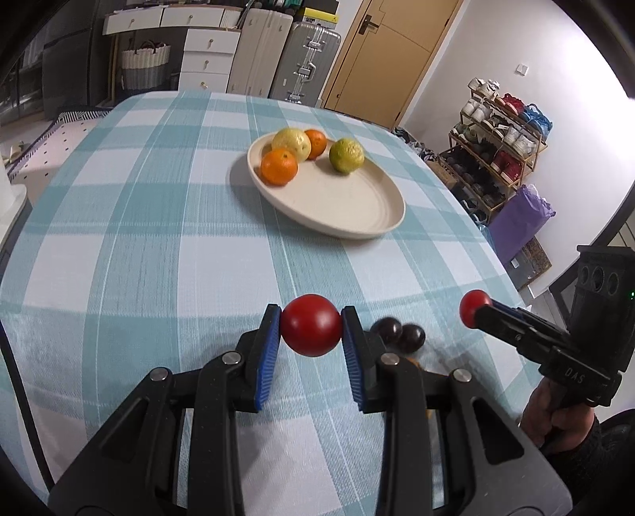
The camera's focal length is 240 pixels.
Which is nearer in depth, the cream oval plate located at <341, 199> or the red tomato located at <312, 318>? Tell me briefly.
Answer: The red tomato is nearer.
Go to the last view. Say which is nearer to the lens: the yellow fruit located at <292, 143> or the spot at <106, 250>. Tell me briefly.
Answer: It's the spot at <106, 250>.
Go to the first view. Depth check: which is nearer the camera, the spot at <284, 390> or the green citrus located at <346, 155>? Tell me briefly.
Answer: It's the spot at <284, 390>.
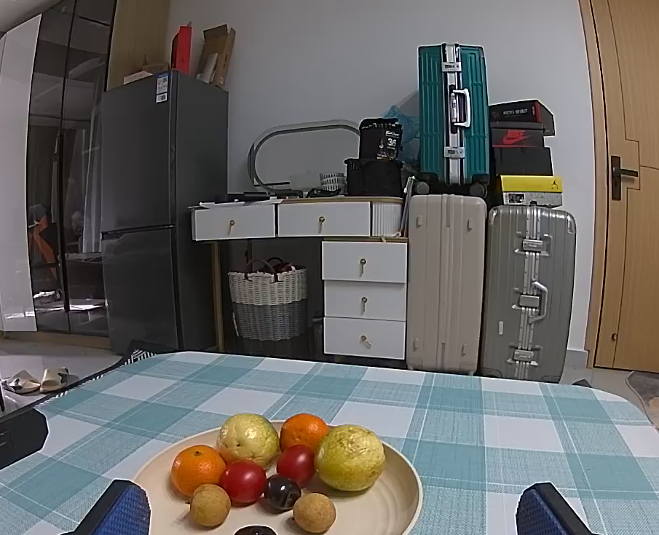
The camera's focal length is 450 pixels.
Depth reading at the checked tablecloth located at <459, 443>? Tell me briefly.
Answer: That's 38.0 cm.
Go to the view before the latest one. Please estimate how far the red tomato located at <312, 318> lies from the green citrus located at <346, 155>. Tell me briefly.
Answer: 29.5 cm
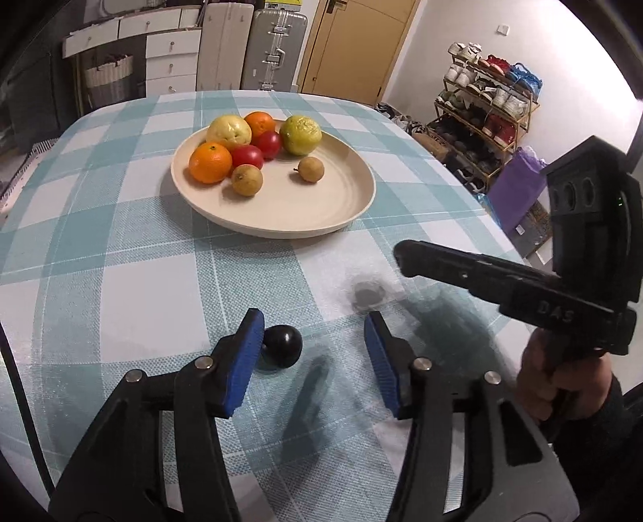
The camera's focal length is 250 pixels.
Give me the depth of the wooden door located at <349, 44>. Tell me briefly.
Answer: Roughly 180.0 cm from the viewpoint.
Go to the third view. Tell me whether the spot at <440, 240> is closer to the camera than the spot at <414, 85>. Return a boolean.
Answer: true
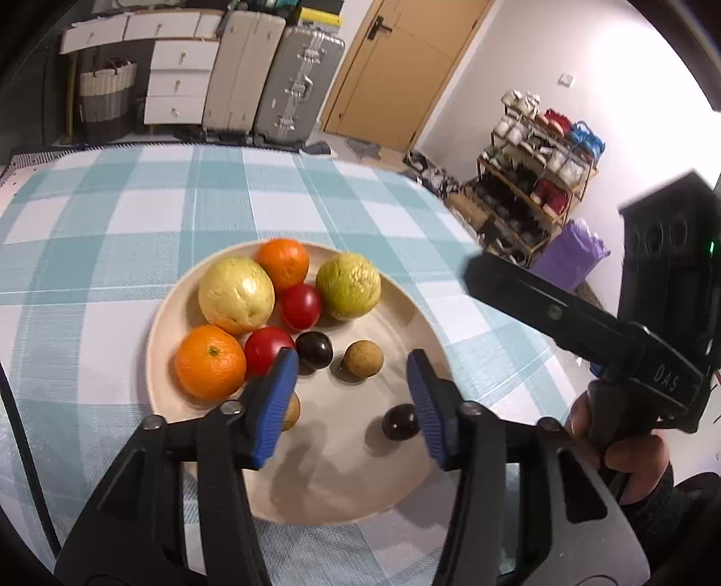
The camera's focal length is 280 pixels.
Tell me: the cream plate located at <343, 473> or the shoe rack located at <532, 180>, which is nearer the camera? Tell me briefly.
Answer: The cream plate is closer to the camera.
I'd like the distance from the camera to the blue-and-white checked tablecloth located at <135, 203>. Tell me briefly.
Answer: 23.3 cm or so.
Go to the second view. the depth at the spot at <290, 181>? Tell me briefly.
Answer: 235.8 cm, roughly.
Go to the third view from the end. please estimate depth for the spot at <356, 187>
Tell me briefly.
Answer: The depth is 192.6 cm.
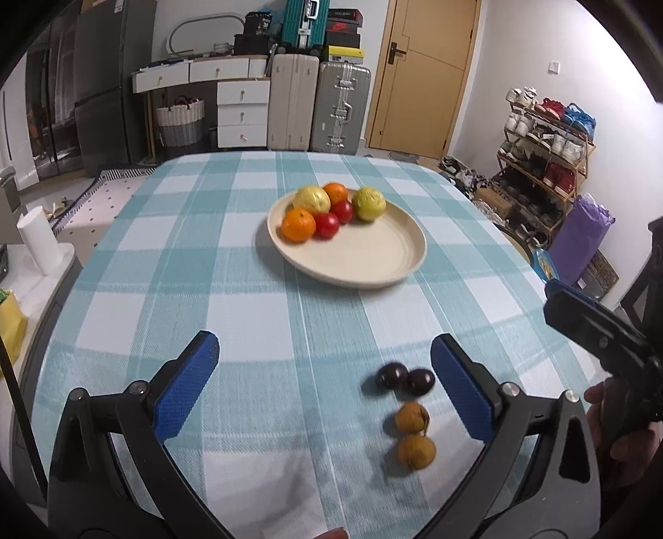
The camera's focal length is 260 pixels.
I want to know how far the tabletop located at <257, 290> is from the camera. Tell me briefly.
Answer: Close to 28.1 cm.
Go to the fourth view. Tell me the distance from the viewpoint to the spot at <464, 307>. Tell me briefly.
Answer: Its depth is about 33.5 cm.
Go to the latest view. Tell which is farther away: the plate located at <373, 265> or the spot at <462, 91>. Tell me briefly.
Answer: Farther: the spot at <462, 91>
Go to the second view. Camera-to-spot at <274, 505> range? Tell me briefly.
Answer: It's roughly 27.3 cm from the lens.
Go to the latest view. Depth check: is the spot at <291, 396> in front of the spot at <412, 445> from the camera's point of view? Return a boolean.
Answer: false
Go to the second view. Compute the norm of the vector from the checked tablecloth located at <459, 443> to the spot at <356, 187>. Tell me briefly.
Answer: Roughly 162.8 cm.
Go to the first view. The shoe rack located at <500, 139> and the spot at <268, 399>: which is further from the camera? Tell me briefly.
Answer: The shoe rack located at <500, 139> is farther.
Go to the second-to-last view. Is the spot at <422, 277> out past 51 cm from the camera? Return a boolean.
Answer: false
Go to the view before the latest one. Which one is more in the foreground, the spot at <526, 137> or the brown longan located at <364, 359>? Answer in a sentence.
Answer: The brown longan located at <364, 359> is closer to the camera.
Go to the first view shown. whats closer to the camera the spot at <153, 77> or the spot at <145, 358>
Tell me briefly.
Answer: I'd say the spot at <145, 358>.
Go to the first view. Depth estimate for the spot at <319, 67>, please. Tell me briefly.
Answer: Around 149.6 cm.
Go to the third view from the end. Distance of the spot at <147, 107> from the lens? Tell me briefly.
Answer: Its depth is about 35.0 cm.
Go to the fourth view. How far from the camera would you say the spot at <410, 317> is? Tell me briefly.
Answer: Roughly 24.6 cm.
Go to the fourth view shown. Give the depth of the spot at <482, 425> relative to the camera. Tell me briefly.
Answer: I'd say 6.6 cm.
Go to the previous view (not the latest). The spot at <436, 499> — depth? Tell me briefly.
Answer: I'd say 15.7 cm.
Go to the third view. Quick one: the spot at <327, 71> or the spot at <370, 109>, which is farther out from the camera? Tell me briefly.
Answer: The spot at <327, 71>.
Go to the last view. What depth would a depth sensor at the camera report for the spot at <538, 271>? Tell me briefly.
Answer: About 77.3 cm from the camera.
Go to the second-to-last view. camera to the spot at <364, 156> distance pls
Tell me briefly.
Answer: Looks like 212.6 cm.
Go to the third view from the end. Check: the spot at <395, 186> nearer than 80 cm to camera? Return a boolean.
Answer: true
